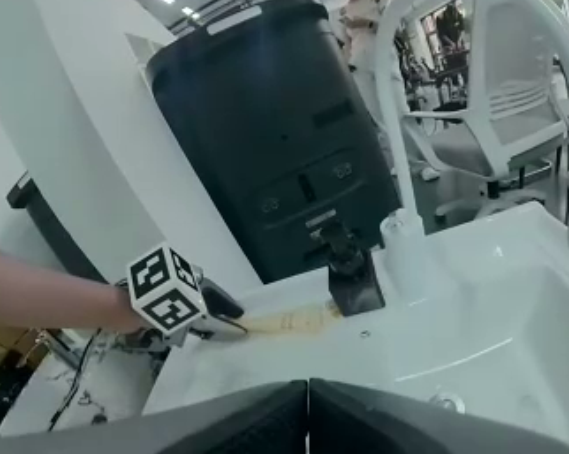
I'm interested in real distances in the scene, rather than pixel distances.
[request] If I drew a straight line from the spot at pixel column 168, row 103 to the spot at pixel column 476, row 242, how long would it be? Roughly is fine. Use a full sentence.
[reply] The straight-line distance between the spot at pixel column 168, row 103 and the spot at pixel column 476, row 242 is 0.73 m.
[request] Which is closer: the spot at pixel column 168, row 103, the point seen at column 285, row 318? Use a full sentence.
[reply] Comparing how far the spot at pixel column 168, row 103 and the point seen at column 285, row 318 are from the camera, the nearer is the point seen at column 285, row 318.
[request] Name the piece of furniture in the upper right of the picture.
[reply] An office chair
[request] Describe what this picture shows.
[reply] A person's arm with a marker cube at the wrist reaches toward a white sink, with a large dark case behind it and an office chair in the background.
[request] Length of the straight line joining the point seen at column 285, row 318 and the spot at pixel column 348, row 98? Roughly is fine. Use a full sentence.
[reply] The distance of the point seen at column 285, row 318 from the spot at pixel column 348, row 98 is about 0.60 m.
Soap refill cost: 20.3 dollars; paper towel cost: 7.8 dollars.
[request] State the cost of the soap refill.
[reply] The soap refill costs 20.3 dollars.
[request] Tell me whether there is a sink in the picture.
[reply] Yes, there is a white sink in the picture.
